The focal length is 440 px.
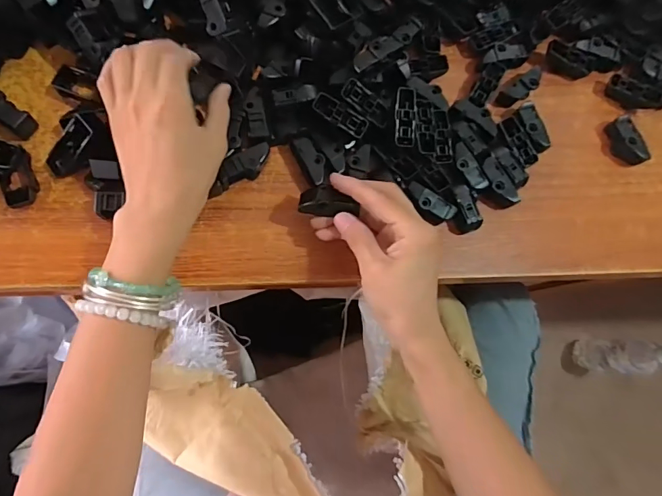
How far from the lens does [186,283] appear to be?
1.099 ft

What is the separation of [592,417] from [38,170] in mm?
1183

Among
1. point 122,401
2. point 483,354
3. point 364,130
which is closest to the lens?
point 122,401

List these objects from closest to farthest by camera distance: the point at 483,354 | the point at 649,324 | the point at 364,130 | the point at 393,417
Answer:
the point at 364,130 → the point at 393,417 → the point at 483,354 → the point at 649,324

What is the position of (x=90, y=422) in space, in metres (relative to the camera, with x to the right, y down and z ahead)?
(-0.142, 0.102, 0.246)

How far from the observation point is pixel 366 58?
1.149 feet

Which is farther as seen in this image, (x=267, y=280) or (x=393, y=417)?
(x=393, y=417)

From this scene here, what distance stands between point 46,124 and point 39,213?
0.252 ft

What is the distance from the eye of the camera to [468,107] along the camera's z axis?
1.320ft

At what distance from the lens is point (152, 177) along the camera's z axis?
0.27 m

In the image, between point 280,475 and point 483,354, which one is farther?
point 483,354

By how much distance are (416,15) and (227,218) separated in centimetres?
25.6

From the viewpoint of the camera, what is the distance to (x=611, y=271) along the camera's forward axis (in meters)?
0.41

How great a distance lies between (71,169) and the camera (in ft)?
1.09

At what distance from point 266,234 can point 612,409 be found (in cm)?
105.4

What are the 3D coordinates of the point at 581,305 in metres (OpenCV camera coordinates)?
(0.655, 0.151, 1.220)

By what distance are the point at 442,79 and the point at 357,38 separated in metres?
0.09

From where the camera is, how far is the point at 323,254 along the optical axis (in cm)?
35.4

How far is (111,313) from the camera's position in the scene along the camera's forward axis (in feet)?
0.85

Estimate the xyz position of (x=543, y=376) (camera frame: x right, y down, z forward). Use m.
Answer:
(0.486, 0.297, 1.062)

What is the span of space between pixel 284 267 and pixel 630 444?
1.10 metres

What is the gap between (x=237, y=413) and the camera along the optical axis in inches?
13.75

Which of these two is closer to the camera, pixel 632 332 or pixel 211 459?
pixel 211 459
